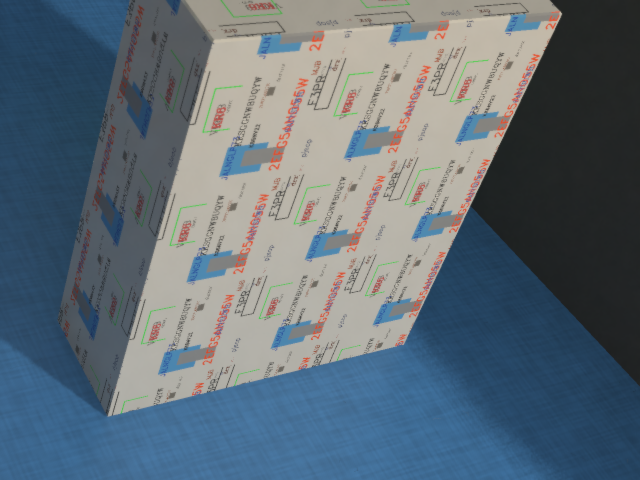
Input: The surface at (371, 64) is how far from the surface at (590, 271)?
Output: approx. 25.4 centimeters
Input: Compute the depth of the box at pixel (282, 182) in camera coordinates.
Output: approx. 53.0 centimeters
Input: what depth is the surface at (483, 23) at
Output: approx. 52.2 centimeters
